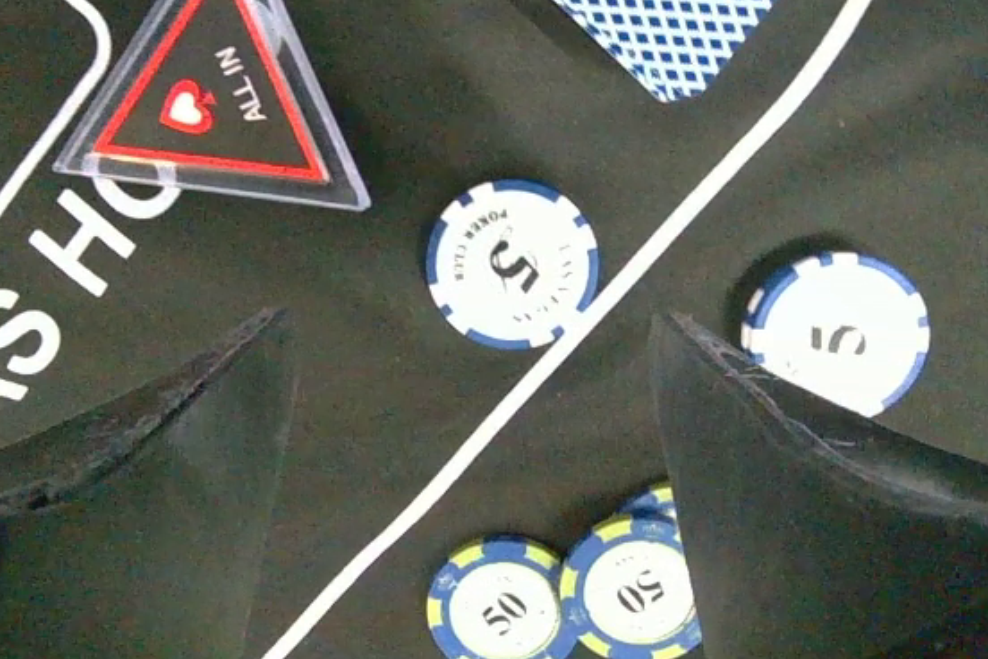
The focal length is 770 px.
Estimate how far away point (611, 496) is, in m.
0.191
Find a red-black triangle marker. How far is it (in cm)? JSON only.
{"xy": [206, 119], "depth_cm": 17.1}
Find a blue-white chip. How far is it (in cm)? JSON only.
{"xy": [512, 255], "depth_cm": 17.9}
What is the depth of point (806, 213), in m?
0.178
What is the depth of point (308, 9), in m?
0.175
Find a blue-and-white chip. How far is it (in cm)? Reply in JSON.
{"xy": [491, 604], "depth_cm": 19.4}
